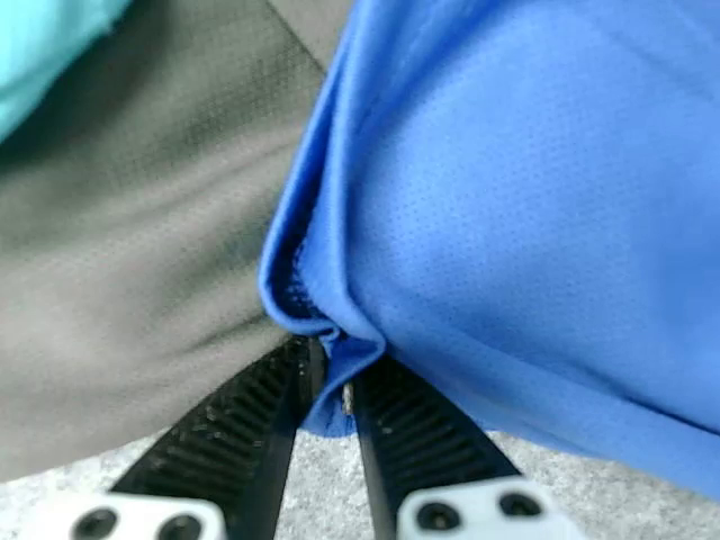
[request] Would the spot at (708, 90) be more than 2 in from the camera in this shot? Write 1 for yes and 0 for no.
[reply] 1
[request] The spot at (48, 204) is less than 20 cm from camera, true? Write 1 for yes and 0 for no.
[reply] 1
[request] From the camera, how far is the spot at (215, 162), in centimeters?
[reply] 10.5 cm
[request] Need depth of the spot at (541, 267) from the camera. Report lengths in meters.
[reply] 0.108 m
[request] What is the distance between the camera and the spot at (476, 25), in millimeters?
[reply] 95 mm
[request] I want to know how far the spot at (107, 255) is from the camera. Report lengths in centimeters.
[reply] 10.6 cm
